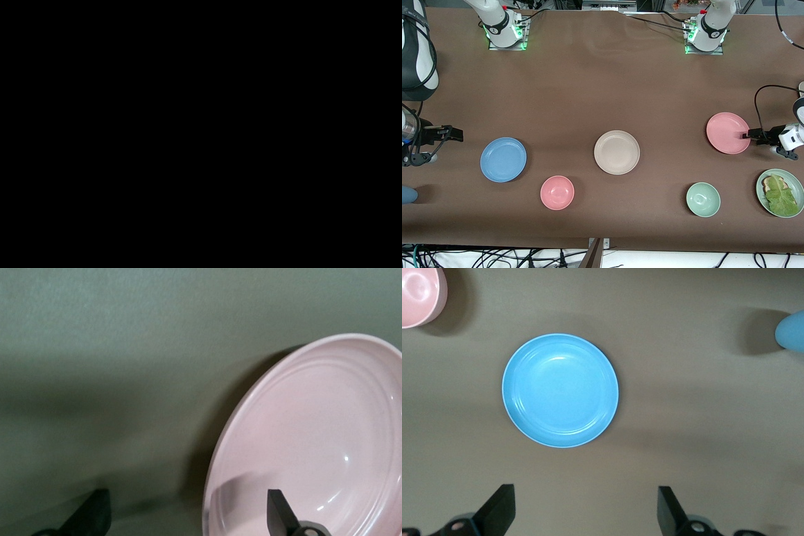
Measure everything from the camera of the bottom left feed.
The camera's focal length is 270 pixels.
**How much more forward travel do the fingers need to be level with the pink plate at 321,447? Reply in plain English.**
The gripper's remaining advance to be level with the pink plate at 321,447 is 3.3 cm.

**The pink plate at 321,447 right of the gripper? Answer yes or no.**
Yes

